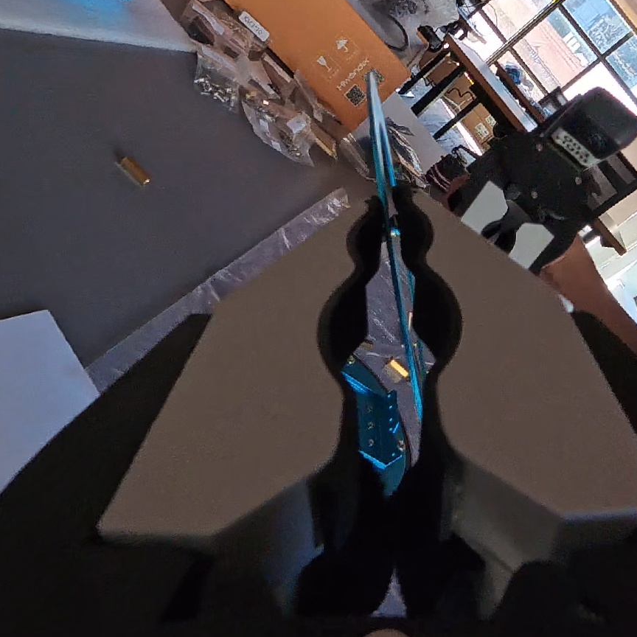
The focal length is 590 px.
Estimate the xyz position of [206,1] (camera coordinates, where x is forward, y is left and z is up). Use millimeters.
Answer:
(516, 95, 284)

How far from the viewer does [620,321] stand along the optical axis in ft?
1.72

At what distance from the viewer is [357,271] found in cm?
10.5

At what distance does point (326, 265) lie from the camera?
0.351 ft

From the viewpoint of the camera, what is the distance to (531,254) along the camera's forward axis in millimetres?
416

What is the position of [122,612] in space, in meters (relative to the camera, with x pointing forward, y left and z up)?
(0.064, 0.018, -0.027)

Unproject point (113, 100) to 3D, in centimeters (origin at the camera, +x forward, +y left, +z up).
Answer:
(33.2, 10.9, 12.2)

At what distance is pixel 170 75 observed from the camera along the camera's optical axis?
0.39 metres

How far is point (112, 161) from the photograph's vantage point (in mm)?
304

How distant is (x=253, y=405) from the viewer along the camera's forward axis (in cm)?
8.2

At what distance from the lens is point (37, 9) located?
0.32 meters

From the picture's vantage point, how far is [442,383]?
8.2 cm
